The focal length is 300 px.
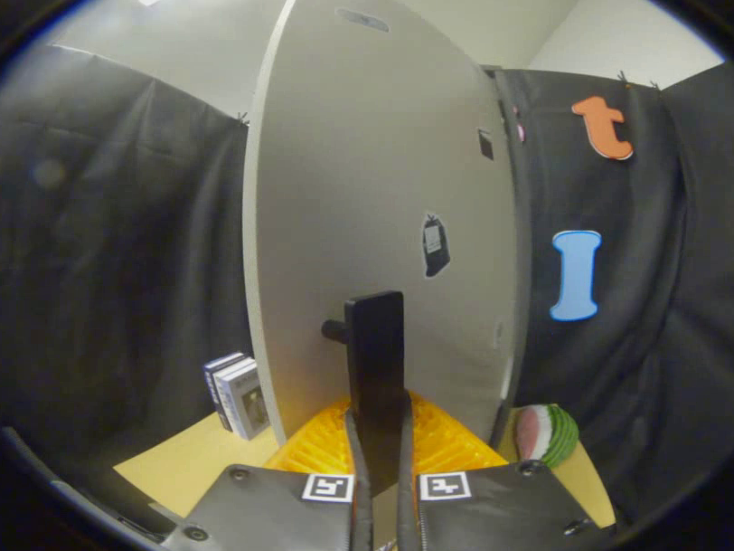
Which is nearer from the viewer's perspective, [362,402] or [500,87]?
[362,402]

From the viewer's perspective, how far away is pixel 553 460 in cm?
43.5

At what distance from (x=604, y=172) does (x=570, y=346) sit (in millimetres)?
599

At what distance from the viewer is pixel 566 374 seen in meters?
0.730

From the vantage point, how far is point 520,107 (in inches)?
25.87

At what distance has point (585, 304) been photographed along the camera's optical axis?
0.677 metres

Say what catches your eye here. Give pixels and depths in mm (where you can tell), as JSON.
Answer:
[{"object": "small grey box", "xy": [239, 395], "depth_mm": 636}, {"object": "watermelon-slice toy", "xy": [546, 434], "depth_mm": 499}, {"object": "wooden tabletop", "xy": [179, 468]}, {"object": "black cloth wall", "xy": [98, 246]}]

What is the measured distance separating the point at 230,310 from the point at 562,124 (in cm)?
123.9

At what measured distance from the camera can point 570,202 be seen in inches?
25.68

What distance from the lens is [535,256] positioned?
0.728 meters

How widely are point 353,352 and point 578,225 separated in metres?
0.823

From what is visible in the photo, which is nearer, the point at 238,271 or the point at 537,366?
the point at 537,366

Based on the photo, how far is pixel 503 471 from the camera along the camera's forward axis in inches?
2.31

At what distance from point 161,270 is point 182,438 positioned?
55.6 cm

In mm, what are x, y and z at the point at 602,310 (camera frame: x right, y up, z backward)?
(677, -118, -653)

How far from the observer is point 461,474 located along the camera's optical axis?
62 millimetres

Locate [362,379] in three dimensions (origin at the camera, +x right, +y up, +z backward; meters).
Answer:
(-0.002, -0.046, -0.107)

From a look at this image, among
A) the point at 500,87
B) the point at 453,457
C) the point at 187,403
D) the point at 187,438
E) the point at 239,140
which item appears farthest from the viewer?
the point at 239,140
